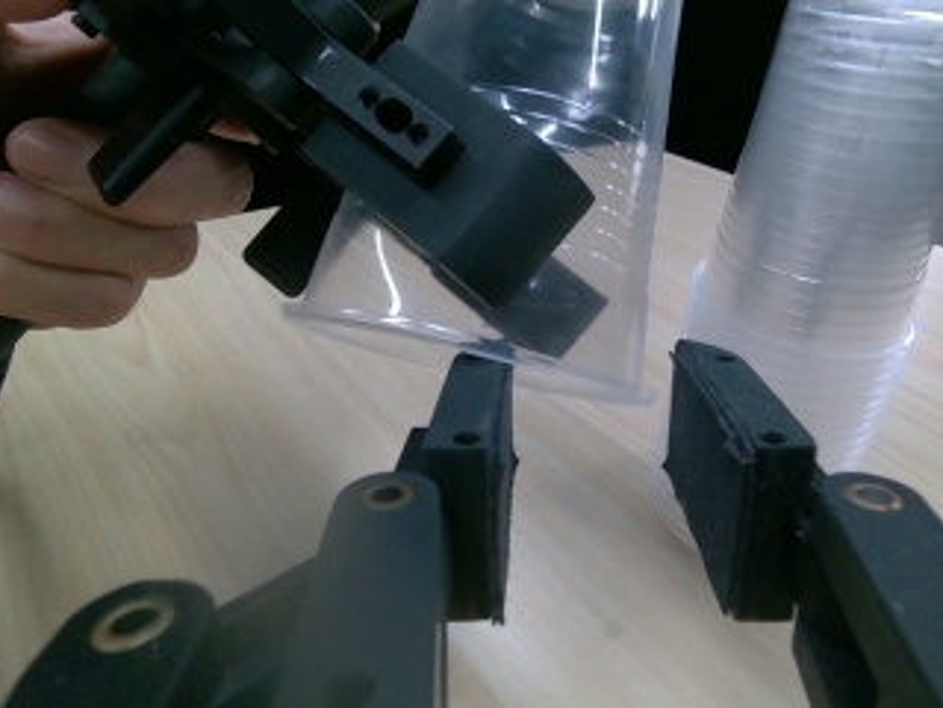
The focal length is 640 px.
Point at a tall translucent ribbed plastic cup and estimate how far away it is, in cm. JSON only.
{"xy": [811, 275], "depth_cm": 17.7}
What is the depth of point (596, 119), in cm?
12.1
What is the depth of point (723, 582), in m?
0.084
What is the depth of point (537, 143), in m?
0.091
